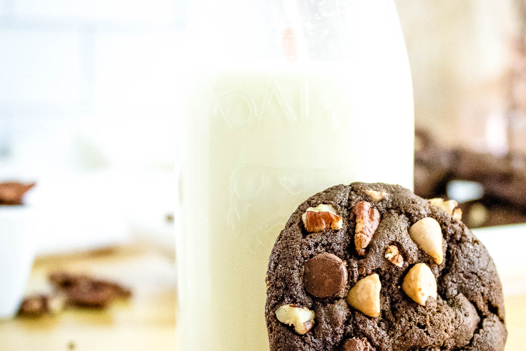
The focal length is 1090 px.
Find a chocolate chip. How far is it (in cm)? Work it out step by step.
Location: (325, 275)
Endpoints: (305, 288), (344, 263)
Size in the image = √((344 - 305)² + (288 - 263)²) = 46 px
Real size ≈ 1.1 cm
Distance from the camera = focal length · real size / size in the image = 1090 · 1.1 / 46 = 26.1 cm
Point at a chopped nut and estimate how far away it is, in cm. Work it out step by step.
Location: (365, 225)
Endpoints: (362, 255), (367, 202)
Size in the image = √((367 - 362)² + (255 - 202)²) = 53 px
Real size ≈ 1.3 cm
Distance from the camera = focal length · real size / size in the image = 1090 · 1.3 / 53 = 26.7 cm
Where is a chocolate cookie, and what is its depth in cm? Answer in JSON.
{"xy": [383, 318], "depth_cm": 27.1}
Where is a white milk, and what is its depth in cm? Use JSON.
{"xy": [258, 201], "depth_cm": 29.4}
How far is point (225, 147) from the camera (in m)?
0.296
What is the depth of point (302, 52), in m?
0.300
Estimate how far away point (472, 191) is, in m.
0.525
